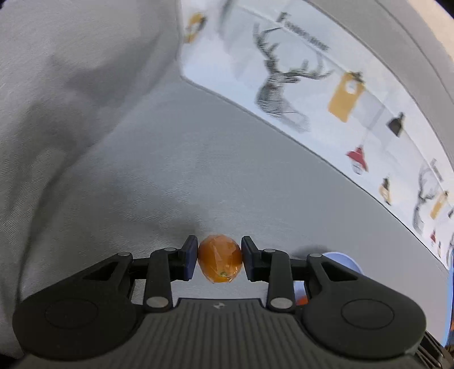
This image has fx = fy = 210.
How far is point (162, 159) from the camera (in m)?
0.254
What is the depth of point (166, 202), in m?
0.235
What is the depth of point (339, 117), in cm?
39.9
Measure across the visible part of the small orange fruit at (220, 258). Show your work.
True size ~ 3.5 cm
Edge pixels: (219, 234), (221, 283)
Size in the image = sqrt((221 - 219)**2 + (283 - 234)**2) = 49 px
